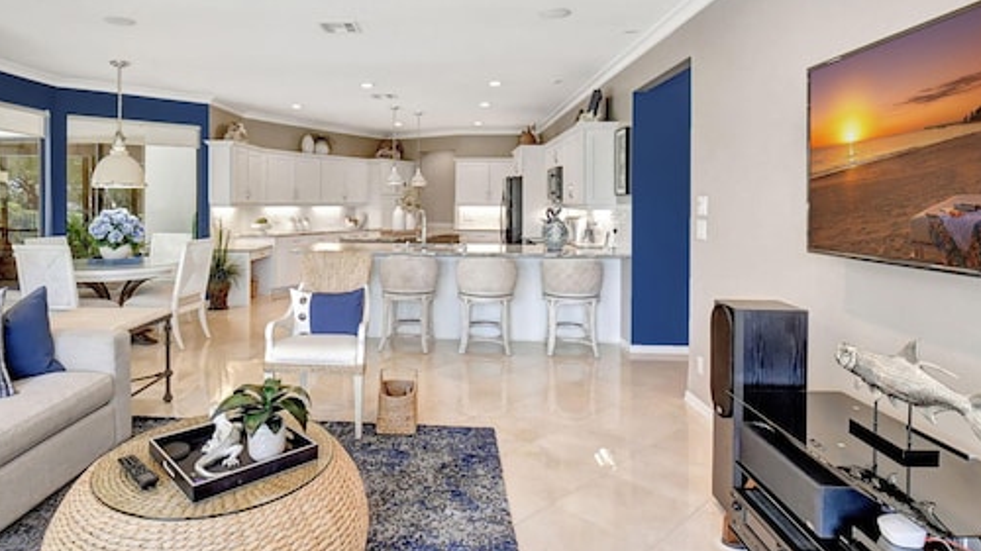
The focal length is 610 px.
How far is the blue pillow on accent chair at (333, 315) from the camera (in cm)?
389.1
